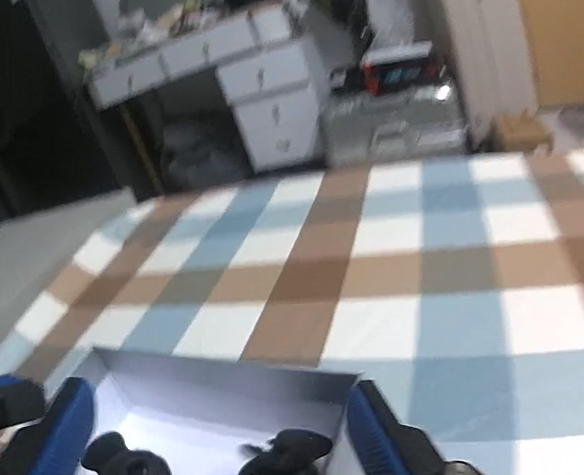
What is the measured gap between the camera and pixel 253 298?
0.369 meters

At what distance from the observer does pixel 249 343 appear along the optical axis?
31.8cm

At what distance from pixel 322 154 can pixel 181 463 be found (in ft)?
5.004

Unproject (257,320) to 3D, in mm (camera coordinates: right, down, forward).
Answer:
(-27, 67, 339)

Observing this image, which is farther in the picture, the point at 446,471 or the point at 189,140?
the point at 189,140

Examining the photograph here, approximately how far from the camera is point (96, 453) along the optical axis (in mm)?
199

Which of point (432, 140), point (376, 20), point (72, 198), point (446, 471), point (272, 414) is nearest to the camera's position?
point (446, 471)

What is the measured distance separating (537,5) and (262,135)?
1.453 metres

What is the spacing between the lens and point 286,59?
4.938 ft

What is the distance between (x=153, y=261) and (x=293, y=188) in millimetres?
203

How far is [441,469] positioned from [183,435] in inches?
8.24

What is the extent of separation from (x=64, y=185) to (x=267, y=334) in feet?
6.782

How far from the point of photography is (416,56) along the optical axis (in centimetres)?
119.4

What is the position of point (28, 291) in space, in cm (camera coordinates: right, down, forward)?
(-31.1, 6.1, 43.7)

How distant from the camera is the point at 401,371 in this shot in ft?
0.833

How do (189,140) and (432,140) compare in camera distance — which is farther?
(189,140)

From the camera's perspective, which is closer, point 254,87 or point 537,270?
point 537,270

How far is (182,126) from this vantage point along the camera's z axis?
1947mm

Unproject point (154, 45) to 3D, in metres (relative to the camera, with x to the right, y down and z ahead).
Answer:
(-0.529, -0.794, 1.559)

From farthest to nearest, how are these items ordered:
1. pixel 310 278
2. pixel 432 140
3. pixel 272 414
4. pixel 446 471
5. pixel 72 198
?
pixel 72 198
pixel 432 140
pixel 310 278
pixel 272 414
pixel 446 471

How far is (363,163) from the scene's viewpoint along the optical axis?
1.391m

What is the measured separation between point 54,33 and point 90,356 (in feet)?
6.359

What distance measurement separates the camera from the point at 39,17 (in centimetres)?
151.5
